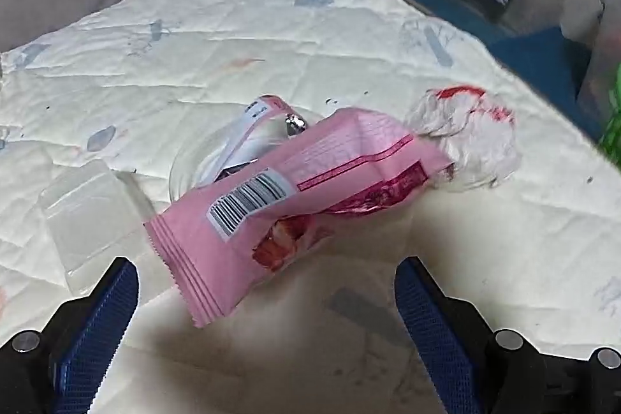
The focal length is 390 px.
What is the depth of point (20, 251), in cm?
19.2
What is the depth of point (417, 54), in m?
0.272
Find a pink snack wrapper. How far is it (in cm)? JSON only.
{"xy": [231, 233], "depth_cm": 12.9}
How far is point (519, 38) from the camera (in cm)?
78.8
